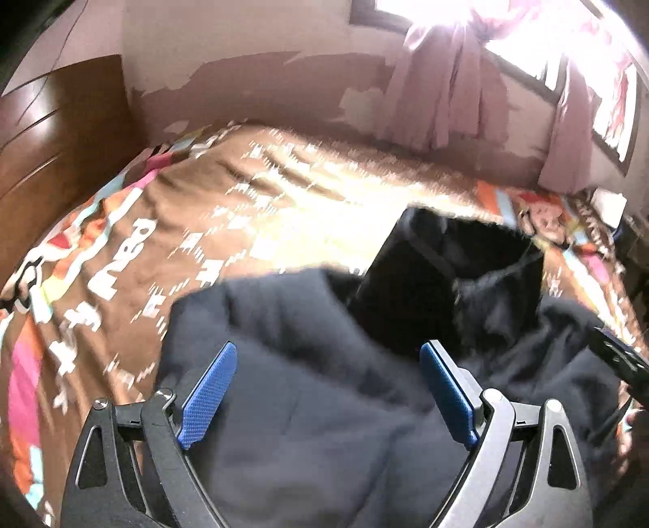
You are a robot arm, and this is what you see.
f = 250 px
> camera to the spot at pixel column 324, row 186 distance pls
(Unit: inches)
17.9 in.
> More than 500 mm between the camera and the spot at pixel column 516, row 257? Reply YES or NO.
NO.
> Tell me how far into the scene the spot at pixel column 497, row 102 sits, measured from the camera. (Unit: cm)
55.1 cm.
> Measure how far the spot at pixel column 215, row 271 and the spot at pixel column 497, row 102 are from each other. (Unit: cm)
96.9 cm.
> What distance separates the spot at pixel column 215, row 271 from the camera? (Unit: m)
0.256 m.
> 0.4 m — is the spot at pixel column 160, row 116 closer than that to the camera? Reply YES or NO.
NO.
